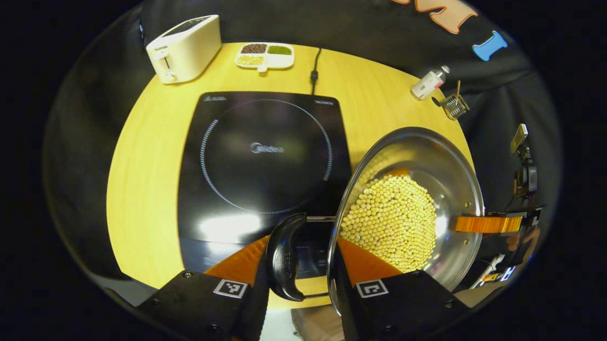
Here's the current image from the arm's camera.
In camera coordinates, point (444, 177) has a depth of 19 centimetres.
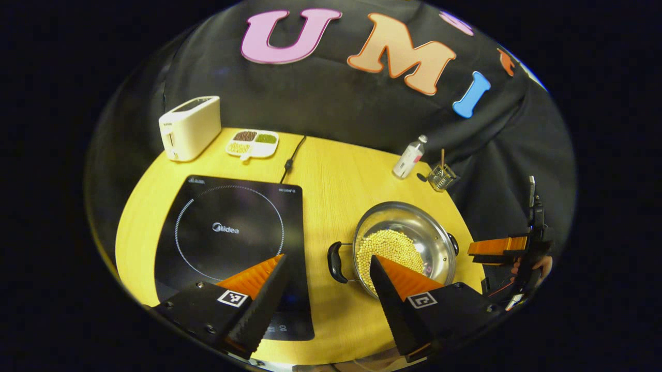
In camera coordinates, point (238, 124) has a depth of 50 centimetres.
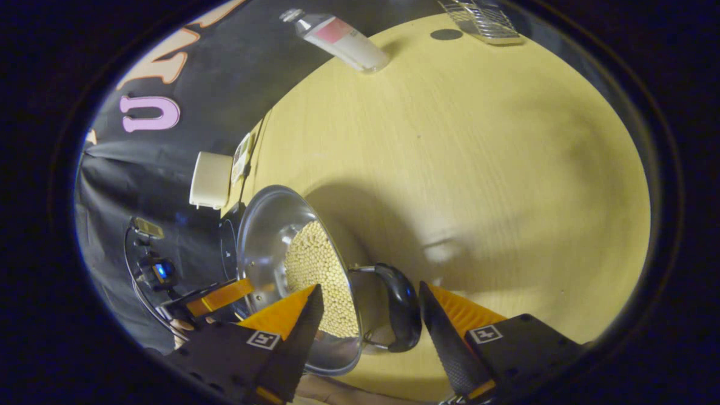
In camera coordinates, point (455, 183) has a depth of 16 centimetres.
